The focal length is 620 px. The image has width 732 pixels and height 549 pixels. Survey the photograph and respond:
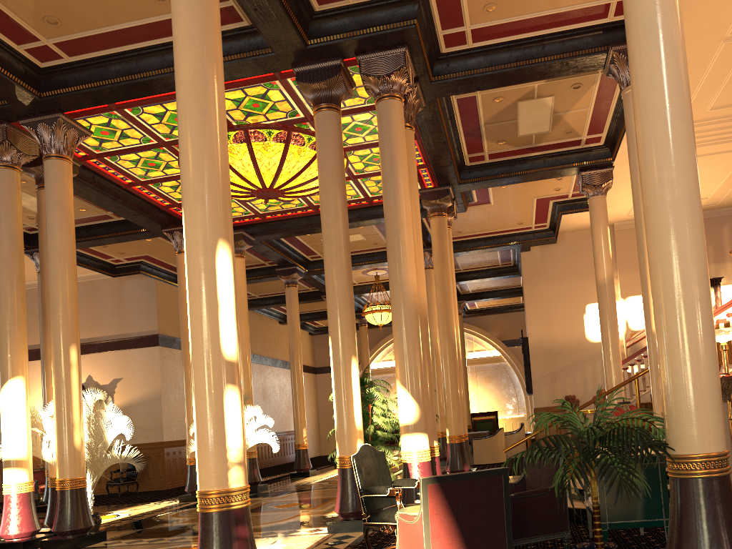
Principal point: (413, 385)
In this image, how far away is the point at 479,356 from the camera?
2931 cm

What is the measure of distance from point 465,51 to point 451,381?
233 inches

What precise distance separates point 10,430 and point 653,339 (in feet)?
28.5

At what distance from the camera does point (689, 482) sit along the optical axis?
150 inches

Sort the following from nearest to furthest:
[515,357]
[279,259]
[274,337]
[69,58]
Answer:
[69,58]
[279,259]
[274,337]
[515,357]

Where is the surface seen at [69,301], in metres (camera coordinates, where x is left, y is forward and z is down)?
(4.76, 8.53, -1.15)

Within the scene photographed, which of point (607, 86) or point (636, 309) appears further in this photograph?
point (636, 309)

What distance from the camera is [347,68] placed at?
801 cm

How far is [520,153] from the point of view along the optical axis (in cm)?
1191

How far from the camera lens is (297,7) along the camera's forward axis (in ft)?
23.2

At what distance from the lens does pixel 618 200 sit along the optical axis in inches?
613

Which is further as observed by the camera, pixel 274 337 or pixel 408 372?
pixel 274 337

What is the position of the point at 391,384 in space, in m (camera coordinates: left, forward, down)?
(1.14, 29.98, -0.05)

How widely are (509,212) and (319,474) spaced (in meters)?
8.75

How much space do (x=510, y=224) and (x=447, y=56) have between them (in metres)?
8.18

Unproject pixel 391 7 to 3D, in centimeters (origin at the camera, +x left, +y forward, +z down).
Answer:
(34, 728, -443)

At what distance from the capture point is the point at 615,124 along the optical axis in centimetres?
1090

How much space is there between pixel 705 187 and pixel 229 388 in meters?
14.5

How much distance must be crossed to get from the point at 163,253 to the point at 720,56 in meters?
13.1

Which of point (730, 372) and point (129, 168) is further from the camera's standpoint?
point (129, 168)

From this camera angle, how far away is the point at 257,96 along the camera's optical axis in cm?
903

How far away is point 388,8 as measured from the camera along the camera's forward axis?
7.30 m

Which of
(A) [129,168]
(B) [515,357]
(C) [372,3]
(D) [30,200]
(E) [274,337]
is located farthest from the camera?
(B) [515,357]
